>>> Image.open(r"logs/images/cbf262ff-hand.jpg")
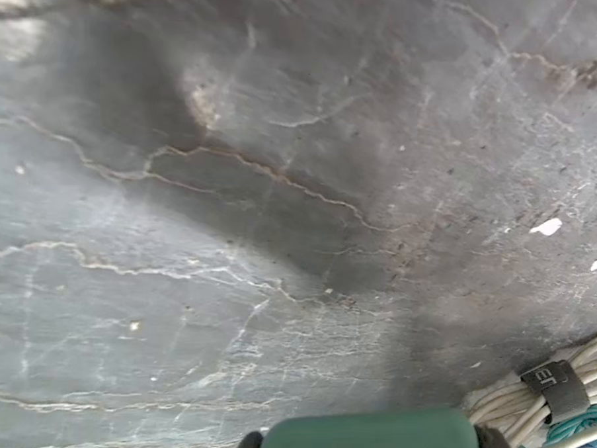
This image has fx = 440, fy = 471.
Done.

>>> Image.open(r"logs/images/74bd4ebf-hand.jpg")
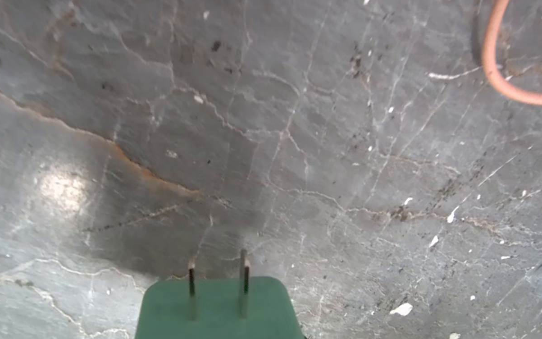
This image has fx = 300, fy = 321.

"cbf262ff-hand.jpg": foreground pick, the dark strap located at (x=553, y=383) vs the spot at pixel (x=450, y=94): The spot at pixel (x=450, y=94).
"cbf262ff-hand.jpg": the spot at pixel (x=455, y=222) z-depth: 12.7 centimetres.
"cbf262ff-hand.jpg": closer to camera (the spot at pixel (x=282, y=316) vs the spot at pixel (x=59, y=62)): The spot at pixel (x=59, y=62).
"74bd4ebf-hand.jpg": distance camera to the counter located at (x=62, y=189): 8.7 centimetres.
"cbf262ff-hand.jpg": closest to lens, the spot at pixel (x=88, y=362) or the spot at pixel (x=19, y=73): The spot at pixel (x=19, y=73).
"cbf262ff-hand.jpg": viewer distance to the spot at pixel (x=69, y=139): 8.6 centimetres.
